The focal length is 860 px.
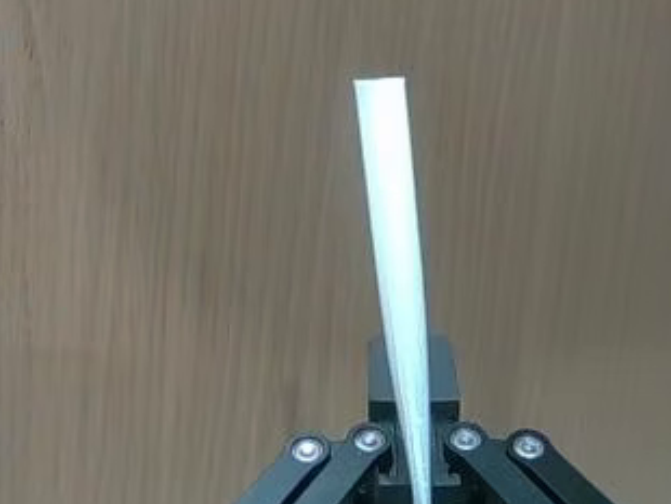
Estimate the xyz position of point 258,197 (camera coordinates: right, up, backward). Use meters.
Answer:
(-0.024, 0.018, -0.273)

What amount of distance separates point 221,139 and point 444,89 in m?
0.094

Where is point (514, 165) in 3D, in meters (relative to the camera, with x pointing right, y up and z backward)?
(0.073, 0.035, -0.342)

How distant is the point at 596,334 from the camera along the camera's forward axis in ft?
1.330

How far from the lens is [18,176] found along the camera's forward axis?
22.6cm

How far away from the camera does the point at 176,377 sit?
0.270 meters

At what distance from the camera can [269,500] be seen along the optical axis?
5.99 inches

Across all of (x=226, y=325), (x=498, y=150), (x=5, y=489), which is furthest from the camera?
(x=498, y=150)

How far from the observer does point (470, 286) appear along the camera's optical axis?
0.343 m

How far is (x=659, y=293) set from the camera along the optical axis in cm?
43.1

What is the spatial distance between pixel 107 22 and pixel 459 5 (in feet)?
0.441

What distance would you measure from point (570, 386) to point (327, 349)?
0.151 metres

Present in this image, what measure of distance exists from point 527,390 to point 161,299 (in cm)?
19.0

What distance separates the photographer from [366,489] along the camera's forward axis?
157 mm

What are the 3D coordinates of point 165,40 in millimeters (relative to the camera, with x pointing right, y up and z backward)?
(-48, 61, -241)

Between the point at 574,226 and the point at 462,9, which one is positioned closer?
the point at 462,9

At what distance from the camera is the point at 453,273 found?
1.096 ft

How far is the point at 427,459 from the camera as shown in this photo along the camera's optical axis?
163 millimetres

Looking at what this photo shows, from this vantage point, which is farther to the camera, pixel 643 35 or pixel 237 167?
pixel 643 35

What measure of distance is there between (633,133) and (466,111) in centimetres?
11.2

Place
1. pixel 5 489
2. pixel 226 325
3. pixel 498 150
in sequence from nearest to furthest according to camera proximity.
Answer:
pixel 5 489 → pixel 226 325 → pixel 498 150

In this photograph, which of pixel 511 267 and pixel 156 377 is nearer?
pixel 156 377

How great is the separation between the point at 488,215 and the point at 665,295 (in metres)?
0.151
